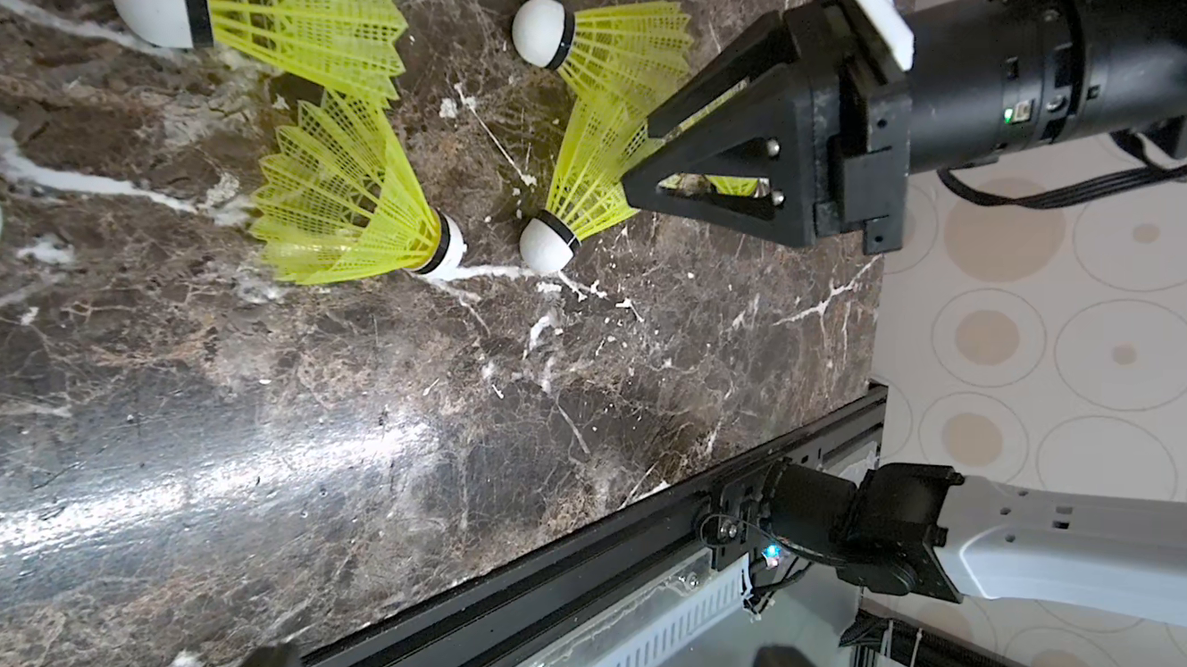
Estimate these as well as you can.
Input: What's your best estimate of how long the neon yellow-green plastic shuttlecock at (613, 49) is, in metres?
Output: 0.079 m
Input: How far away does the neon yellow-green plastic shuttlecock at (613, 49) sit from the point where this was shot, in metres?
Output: 0.278 m
